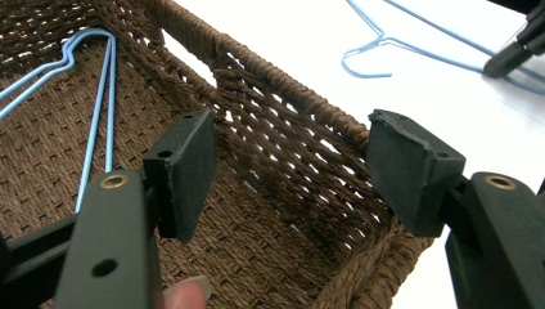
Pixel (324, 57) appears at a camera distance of 34.9 cm.
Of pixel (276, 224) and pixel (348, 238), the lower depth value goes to pixel (348, 238).
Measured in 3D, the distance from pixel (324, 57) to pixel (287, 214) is 21.9 cm.
